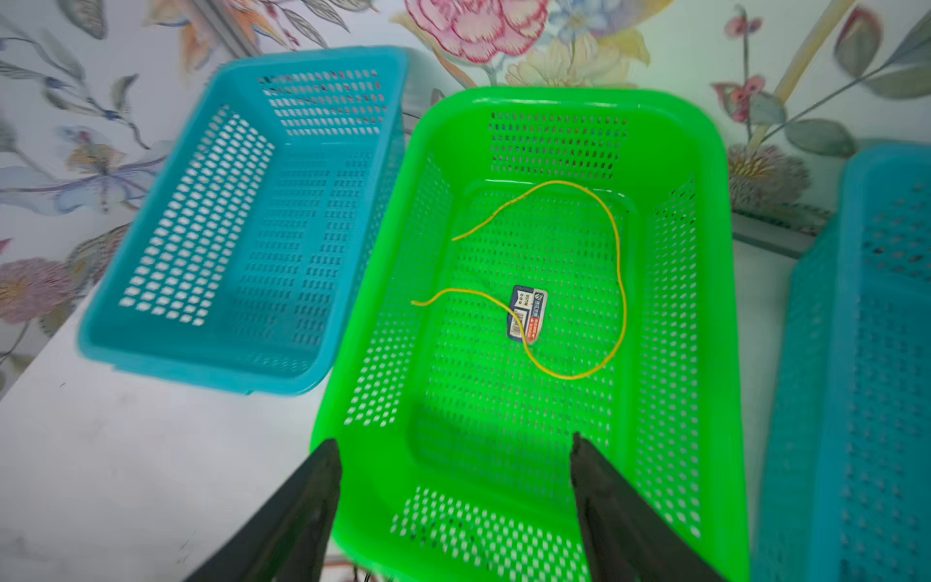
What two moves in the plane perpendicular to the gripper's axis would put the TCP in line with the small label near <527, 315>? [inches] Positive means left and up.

(-3, -3)

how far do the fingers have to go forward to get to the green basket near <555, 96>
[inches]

11

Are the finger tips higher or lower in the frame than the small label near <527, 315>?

lower

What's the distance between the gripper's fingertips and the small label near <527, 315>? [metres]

0.24

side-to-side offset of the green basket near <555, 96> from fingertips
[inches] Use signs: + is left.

-4

